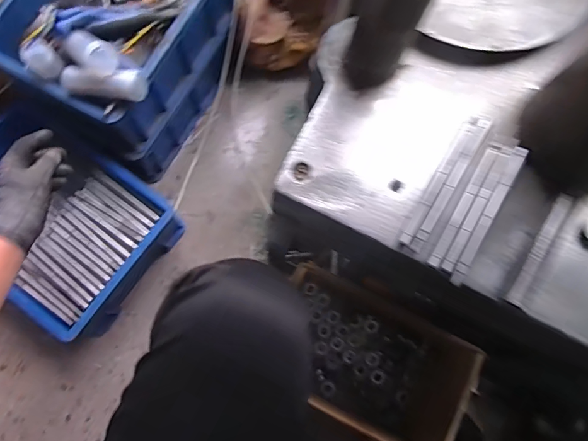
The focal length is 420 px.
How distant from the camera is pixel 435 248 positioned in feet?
1.430

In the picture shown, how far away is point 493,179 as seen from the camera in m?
0.457

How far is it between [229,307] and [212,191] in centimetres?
57.6

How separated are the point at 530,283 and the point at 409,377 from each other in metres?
0.439

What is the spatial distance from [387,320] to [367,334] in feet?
0.158

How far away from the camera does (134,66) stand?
619 mm

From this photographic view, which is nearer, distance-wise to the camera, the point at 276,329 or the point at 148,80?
the point at 276,329

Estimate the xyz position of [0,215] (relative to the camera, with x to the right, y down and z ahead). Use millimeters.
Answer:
(-369, -6, 491)

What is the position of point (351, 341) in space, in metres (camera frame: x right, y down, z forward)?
(0.109, 0.233, 0.819)

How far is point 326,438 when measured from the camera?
2.624 feet

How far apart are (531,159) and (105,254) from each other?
665mm

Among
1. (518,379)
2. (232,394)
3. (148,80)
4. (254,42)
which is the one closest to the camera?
(232,394)

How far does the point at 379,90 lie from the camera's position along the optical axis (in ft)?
1.586

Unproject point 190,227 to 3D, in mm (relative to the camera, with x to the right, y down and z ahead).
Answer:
(-223, 15, 877)

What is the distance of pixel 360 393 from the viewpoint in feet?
2.627

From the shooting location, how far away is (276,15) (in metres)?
0.881

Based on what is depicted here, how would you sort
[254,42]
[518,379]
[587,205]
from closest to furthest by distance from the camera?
1. [587,205]
2. [518,379]
3. [254,42]

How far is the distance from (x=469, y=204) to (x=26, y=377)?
876 millimetres

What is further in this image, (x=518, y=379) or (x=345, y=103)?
(x=518, y=379)

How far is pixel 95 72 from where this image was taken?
22.77 inches

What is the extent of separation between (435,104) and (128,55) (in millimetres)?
460

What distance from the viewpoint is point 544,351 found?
0.728 metres

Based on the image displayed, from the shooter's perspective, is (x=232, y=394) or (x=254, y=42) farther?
(x=254, y=42)
